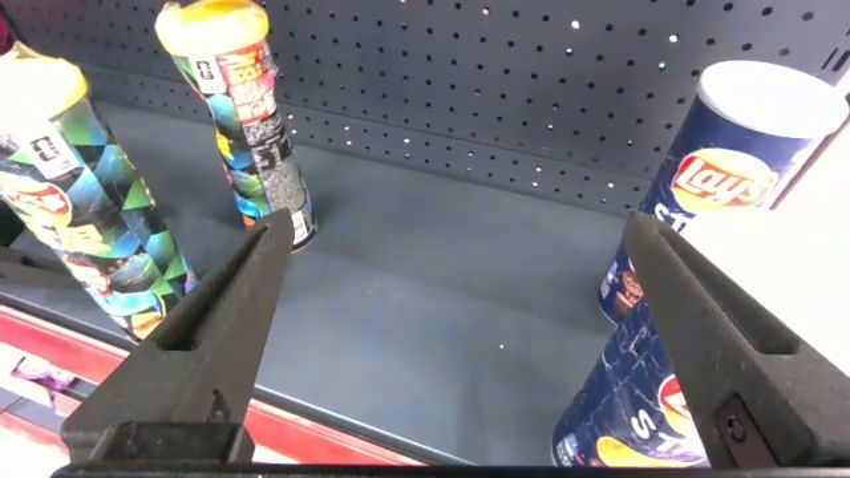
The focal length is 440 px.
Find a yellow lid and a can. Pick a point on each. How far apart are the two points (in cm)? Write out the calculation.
Yellow lid: at (214, 27), depth ~ 25.3 cm
Can: at (765, 110), depth ~ 22.4 cm
Offset in the image plane ~ 30.5 cm
Depth offset = 25.3 - 22.4 = 2.9 cm
Straight-line distance = sqrt(offset in the image plane**2 + depth offset**2) = sqrt(30.5**2 + 2.9**2) = 30.6 cm
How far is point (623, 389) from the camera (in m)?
0.17
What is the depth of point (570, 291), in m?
0.39
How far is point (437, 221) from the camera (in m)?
0.45
